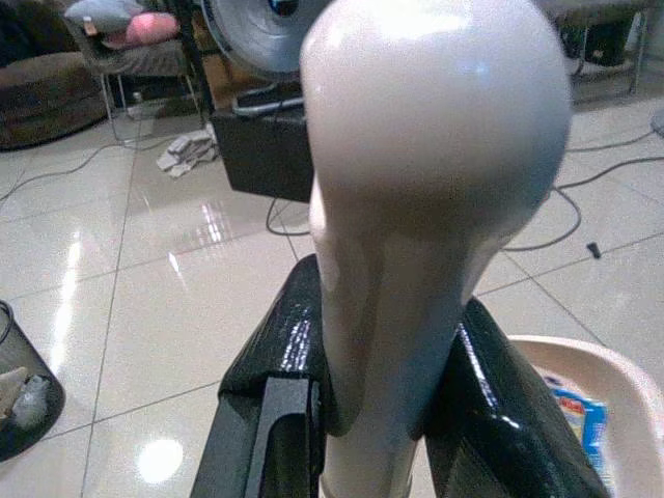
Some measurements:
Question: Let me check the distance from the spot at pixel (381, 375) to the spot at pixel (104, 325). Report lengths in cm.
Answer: About 114.8 centimetres

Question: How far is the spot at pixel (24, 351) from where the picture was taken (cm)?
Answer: About 78.2 centimetres

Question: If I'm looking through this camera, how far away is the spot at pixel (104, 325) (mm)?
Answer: About 1038 millimetres

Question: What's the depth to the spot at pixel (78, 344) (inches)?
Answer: About 39.2 inches

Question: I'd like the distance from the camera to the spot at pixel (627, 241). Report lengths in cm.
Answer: About 106.9 centimetres

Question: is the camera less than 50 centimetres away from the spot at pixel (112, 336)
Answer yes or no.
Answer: No

